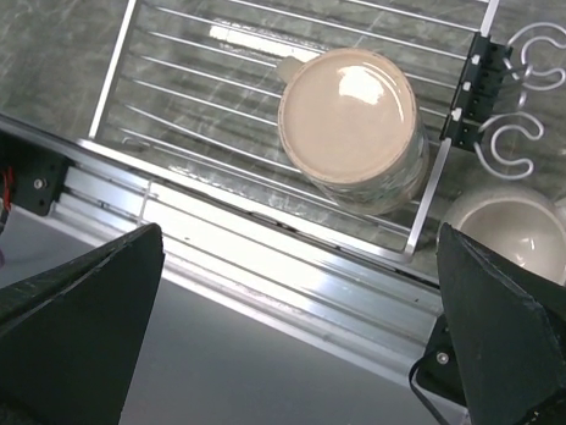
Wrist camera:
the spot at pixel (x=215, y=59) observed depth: 0.470 m
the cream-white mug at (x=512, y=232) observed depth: 0.337 m
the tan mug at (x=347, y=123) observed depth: 0.248 m
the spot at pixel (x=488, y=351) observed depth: 0.104 m
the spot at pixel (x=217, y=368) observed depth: 0.481 m
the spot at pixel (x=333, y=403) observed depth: 0.446 m
